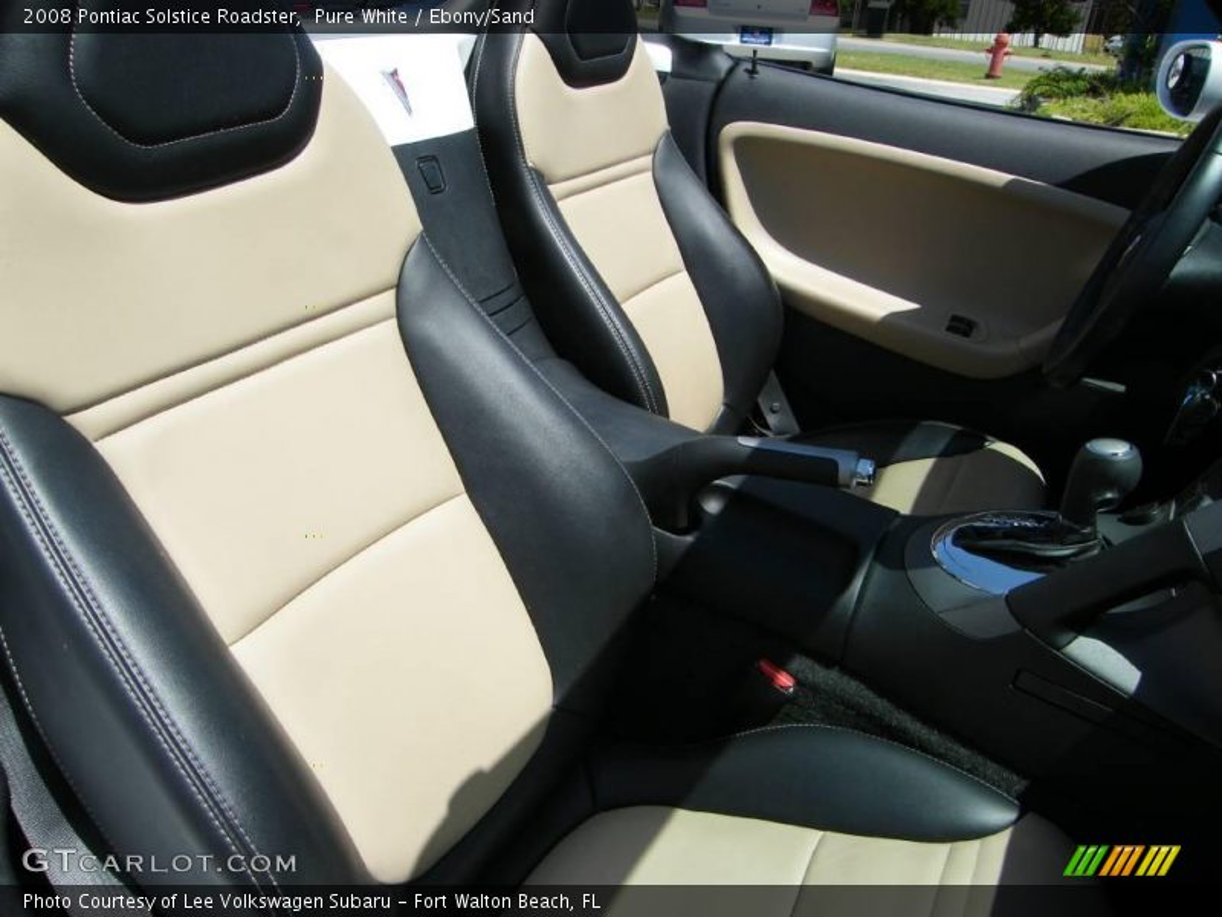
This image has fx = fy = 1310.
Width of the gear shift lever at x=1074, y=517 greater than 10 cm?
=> no
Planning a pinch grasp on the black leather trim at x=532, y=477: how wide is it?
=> Around 13 cm, I'd say.
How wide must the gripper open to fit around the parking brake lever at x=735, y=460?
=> It's about 4 cm across.
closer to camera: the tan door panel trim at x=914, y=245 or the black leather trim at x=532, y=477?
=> The nearer one is the black leather trim.
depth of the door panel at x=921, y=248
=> 183 cm or so.
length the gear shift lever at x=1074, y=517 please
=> 17 cm or so.
